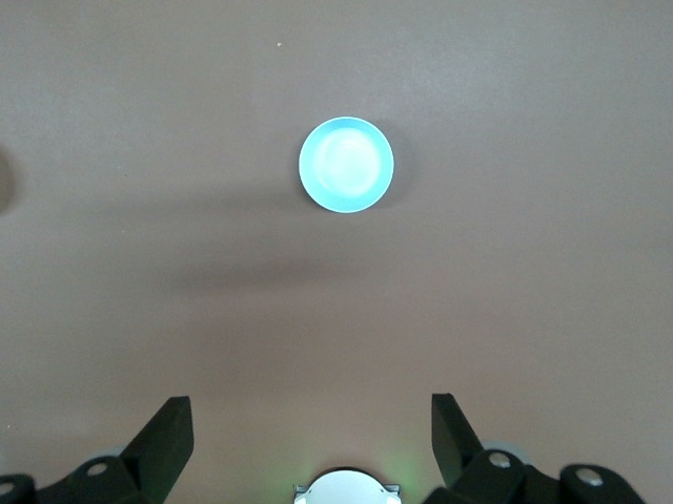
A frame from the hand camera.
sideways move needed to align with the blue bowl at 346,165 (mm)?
25 millimetres right

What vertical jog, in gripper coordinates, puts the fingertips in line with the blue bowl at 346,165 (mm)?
133 millimetres up

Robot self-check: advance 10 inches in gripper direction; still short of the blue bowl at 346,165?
Yes

